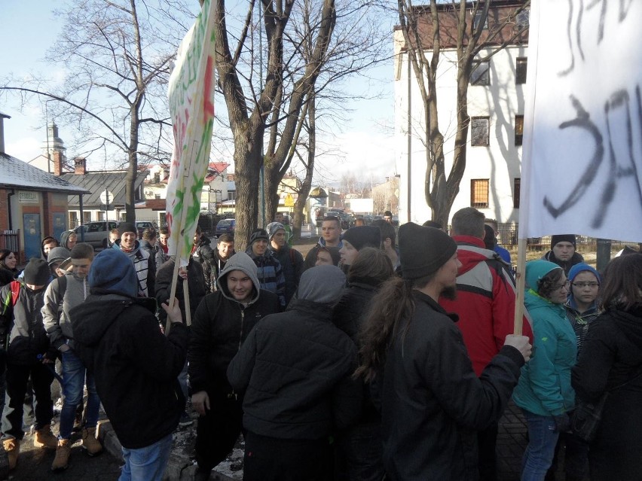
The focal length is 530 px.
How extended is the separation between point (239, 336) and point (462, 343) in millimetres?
1988

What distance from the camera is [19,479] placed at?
14.1 feet

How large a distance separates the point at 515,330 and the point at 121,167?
20143 mm

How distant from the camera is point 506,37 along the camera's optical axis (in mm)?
29375

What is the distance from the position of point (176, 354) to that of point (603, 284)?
2.34 m

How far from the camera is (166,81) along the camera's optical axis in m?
15.7

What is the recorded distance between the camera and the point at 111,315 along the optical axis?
2.91 meters

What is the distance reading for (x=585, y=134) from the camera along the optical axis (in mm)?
1941

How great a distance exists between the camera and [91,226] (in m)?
31.5

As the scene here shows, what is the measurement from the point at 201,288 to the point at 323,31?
19.9 ft

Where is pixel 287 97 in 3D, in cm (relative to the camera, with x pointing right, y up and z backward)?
(-60, 255, -949)

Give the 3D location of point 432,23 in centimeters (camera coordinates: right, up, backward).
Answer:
(363, 708, -1742)

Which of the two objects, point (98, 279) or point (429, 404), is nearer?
point (429, 404)

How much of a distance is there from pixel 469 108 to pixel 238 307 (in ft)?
100

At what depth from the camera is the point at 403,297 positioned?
7.23 feet

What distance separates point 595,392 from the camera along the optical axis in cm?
267

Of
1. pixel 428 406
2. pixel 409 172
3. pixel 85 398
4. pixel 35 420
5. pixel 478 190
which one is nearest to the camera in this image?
pixel 428 406

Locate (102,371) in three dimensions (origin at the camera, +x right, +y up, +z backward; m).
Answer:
(-1.22, -0.73, -2.97)

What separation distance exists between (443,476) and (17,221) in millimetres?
27549

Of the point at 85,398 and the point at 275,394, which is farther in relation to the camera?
the point at 85,398

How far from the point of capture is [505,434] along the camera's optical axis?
4875 mm

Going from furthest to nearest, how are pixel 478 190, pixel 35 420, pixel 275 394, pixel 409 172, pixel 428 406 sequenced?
pixel 478 190
pixel 409 172
pixel 35 420
pixel 275 394
pixel 428 406

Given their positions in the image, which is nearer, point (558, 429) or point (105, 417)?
point (558, 429)
